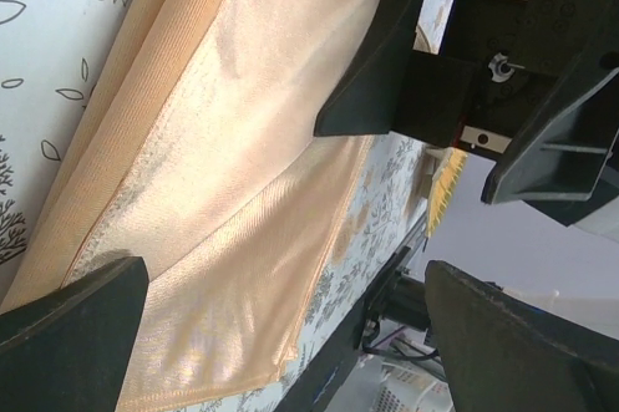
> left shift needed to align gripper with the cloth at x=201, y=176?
yes
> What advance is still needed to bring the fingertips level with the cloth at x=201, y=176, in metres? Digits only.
0.035
